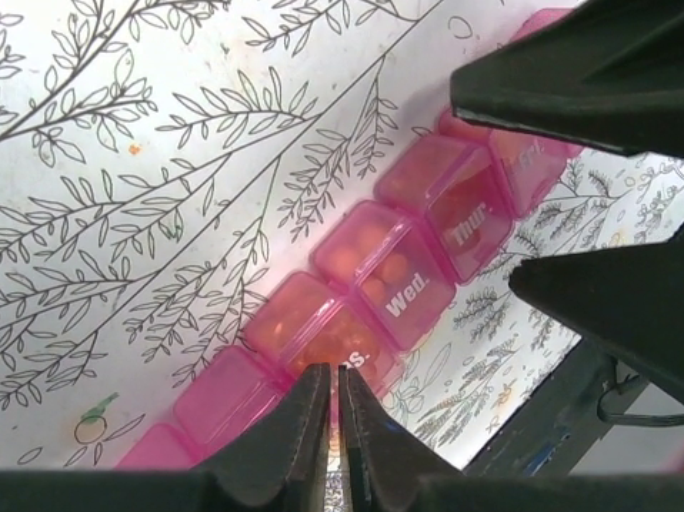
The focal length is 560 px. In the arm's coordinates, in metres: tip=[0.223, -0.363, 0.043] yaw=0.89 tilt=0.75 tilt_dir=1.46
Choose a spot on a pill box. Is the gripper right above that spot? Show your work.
Pill box: at (384, 270)
Going straight down, the gripper lands at: (327, 374)
Gap right in the image ~ 0.022 m
Gap up in the image ~ 0.023 m
Image right, in the arm's axes = (cos(yaw), sin(yaw)) = (cos(0.89), sin(0.89)) = (0.629, 0.777)
Image up, in the arm's axes = (-sin(yaw), cos(yaw)) = (-0.777, 0.629)
Move = gap right * image right + gap up * image up = 0.022 * (0.629, 0.777) + 0.023 * (-0.777, 0.629) = (-0.004, 0.032) m
New position = tip + move = (0.223, -0.363) + (-0.004, 0.032) = (0.219, -0.331) m
Distance to move = sqrt((-0.004)**2 + 0.032**2) = 0.032 m
Lined up (within 0.02 m)? 0.032 >= 0.02, so no
